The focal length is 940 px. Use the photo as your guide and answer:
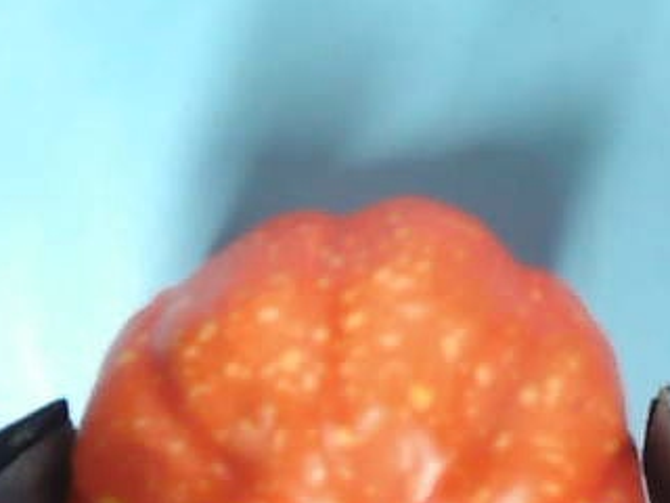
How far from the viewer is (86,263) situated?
164 mm

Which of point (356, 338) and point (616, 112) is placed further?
point (616, 112)

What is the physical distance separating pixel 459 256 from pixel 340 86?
4.7 centimetres

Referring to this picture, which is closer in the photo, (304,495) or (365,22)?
(304,495)

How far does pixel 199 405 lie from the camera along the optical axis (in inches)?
4.46

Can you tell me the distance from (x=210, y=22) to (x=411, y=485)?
0.086 metres

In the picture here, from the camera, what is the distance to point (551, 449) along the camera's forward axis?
11.1 cm

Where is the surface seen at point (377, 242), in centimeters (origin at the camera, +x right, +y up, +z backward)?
(0.6, 0.1, -12.4)

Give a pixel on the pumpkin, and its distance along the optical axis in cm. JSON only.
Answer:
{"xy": [356, 453], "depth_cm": 10.7}

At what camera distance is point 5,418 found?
0.169 meters

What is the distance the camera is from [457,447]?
10.9 cm

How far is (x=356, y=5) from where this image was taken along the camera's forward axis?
15.4cm

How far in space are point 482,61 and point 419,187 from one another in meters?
0.023

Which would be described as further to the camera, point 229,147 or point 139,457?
point 229,147

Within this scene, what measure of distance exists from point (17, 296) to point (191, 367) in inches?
2.49

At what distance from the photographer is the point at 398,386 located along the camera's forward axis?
0.110m

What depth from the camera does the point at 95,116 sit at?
0.523 ft

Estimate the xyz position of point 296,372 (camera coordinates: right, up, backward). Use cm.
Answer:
(-0.5, -1.4, -11.1)
